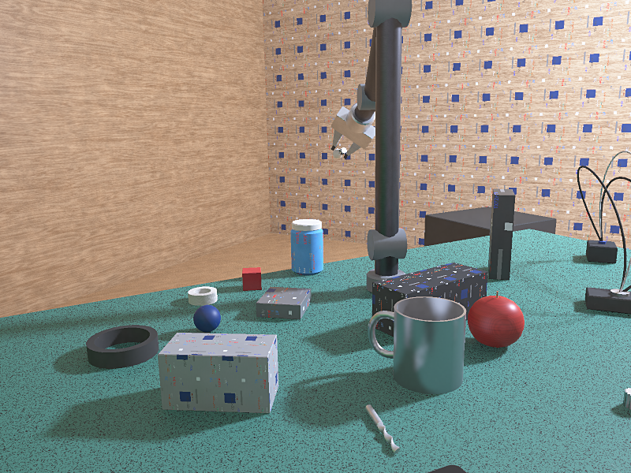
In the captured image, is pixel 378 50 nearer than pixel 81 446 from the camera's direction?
No

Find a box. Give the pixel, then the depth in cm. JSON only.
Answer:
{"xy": [284, 303], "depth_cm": 87.6}

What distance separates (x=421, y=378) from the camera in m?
0.628

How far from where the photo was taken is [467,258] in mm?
1227

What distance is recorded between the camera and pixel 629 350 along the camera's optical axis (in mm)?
737

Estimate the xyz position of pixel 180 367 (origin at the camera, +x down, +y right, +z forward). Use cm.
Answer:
(14.9, -15.4, 59.0)

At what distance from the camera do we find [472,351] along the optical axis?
74.0 centimetres

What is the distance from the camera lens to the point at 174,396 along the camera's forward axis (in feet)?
1.965

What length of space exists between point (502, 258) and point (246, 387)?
2.185 ft

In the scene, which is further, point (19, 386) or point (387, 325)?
point (387, 325)

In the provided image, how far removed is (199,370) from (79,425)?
0.468 feet

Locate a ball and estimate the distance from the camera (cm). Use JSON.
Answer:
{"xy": [207, 318], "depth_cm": 80.4}

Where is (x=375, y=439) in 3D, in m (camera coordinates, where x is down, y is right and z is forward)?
(0.212, 0.062, 0.542)

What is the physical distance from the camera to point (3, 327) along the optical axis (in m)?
0.857

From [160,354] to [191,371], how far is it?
0.040 m

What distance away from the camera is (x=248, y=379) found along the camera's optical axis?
58.5 cm

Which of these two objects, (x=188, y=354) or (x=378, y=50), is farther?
(x=378, y=50)

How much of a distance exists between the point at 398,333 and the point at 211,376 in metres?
0.230

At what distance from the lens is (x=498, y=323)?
2.359 ft
